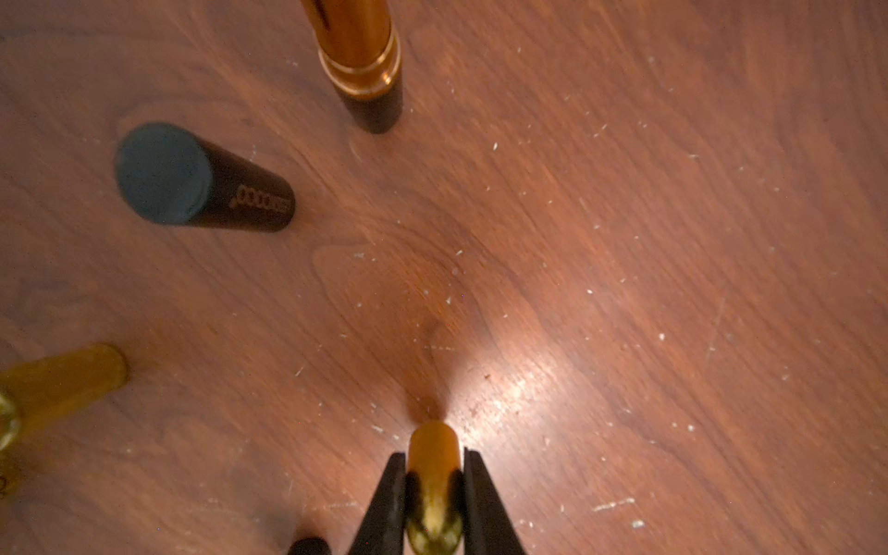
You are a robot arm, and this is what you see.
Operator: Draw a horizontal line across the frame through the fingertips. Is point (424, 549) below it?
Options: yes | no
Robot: yes
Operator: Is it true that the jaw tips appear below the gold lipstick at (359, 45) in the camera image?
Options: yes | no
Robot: yes
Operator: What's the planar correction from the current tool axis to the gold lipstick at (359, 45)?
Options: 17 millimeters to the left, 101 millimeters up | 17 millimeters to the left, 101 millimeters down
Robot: 17 millimeters to the left, 101 millimeters up
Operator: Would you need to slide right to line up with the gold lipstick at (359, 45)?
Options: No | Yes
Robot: No
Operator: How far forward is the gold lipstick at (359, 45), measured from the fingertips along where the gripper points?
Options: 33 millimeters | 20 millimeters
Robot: 20 millimeters
